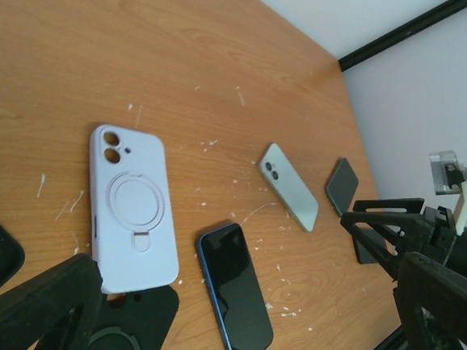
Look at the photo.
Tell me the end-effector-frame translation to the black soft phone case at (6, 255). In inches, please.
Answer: left: 6.6 inches, down: 3.2 inches, forward: 3.7 inches
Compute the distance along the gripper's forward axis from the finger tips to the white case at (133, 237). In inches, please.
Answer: 5.6 inches
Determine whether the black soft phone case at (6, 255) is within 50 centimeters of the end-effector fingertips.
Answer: yes
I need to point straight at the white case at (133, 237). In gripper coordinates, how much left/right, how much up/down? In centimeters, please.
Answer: left: 9.7 centimeters, down: 10.4 centimeters
